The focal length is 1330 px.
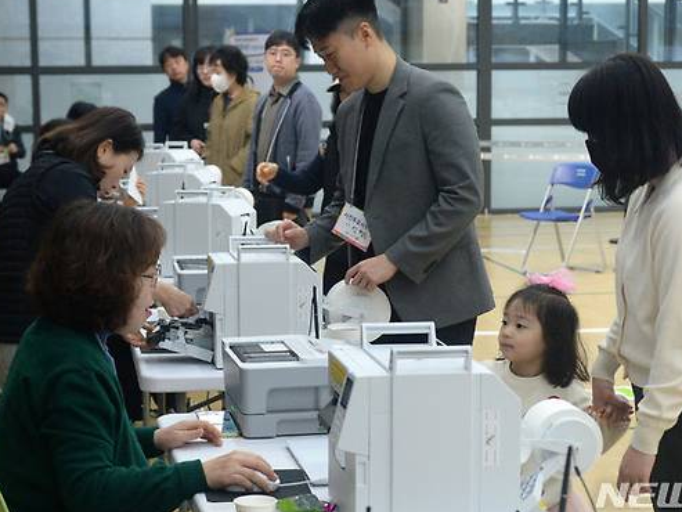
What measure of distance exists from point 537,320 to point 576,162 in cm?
680

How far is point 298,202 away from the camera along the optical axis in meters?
6.03

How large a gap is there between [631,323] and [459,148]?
3.32 feet

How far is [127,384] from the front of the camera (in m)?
4.41

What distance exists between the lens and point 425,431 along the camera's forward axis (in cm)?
190

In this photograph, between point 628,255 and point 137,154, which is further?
point 137,154

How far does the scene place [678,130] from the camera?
7.24 ft

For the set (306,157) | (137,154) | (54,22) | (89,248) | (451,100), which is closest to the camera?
(89,248)

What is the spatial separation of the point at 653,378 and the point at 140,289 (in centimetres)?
84

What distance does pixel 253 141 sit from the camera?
6.29 metres

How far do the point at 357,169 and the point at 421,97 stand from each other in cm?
28

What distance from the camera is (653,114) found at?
2.18 metres

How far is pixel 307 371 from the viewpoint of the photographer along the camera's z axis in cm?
251

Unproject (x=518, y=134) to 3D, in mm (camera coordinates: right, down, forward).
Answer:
(1698, -1161, 12726)

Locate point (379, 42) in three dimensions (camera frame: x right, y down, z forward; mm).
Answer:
(95, -524, 3252)

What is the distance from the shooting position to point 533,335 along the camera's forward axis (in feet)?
9.99

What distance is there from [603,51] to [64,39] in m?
5.14

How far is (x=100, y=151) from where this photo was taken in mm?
3747

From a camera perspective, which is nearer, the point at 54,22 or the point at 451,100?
the point at 451,100

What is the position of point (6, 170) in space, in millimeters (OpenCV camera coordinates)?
(-2871, -730, 11346)

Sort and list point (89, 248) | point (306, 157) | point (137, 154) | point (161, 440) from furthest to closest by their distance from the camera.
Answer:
point (306, 157) → point (137, 154) → point (161, 440) → point (89, 248)

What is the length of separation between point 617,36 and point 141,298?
11462mm

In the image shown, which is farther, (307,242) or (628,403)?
(307,242)
